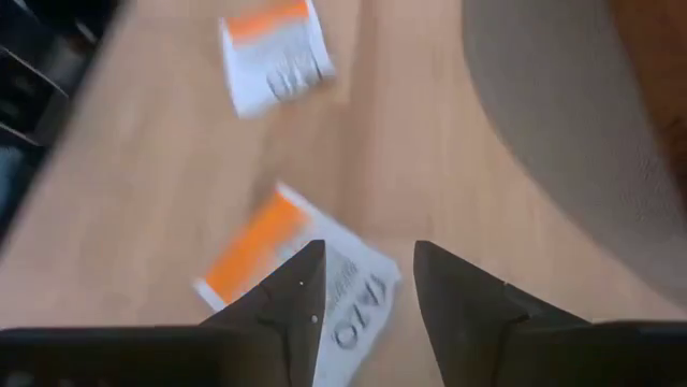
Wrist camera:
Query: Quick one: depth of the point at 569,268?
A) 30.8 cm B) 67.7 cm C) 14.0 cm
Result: C
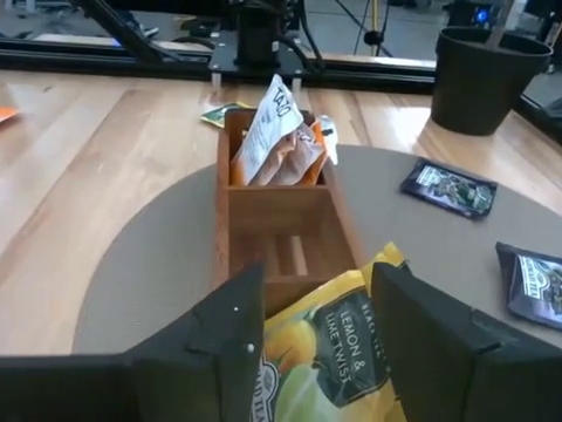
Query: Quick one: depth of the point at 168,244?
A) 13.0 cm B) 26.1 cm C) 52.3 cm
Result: B
